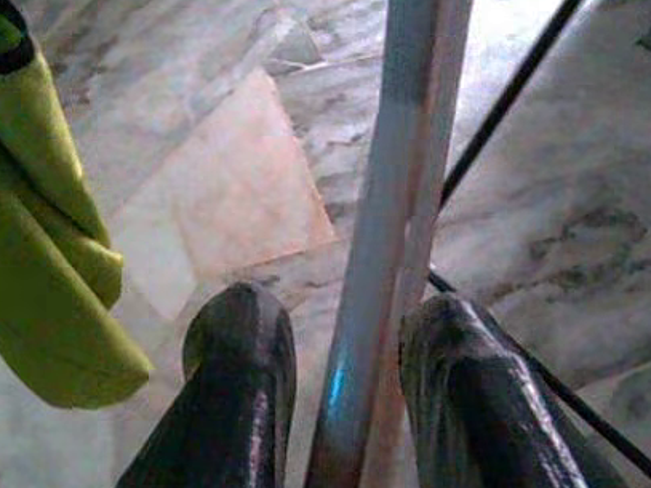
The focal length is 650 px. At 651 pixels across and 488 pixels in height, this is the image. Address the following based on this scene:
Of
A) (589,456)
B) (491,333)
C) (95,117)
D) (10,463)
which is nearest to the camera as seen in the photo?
(589,456)

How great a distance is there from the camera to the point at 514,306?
33.83 inches

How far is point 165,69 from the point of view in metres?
0.999

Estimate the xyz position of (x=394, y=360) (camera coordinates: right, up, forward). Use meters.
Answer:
(0.011, -0.018, 0.102)

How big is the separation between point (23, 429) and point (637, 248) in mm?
835

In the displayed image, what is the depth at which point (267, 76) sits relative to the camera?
1.007 m

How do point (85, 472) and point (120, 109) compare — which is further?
point (120, 109)

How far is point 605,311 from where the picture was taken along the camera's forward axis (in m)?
0.867

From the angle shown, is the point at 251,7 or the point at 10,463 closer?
the point at 10,463

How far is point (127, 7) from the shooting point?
1.049 metres

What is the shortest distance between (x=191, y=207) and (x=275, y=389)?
0.839 metres

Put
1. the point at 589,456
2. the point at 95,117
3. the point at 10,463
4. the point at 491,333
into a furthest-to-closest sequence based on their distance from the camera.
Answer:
the point at 95,117 > the point at 10,463 > the point at 491,333 > the point at 589,456

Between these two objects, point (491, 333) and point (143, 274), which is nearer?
point (491, 333)

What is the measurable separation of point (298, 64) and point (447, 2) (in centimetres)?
93.5

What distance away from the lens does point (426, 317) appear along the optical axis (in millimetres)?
93

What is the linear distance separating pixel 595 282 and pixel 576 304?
0.151ft

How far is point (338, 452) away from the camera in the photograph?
0.093m

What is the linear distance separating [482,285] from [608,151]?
308 mm

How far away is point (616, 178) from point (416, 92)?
3.101 ft

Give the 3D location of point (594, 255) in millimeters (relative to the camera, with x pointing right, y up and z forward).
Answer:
(368, -16, 904)

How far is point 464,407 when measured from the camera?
69 millimetres

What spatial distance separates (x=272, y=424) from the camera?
0.069 meters

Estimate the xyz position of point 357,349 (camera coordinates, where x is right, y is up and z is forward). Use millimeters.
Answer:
(5, -16, 99)
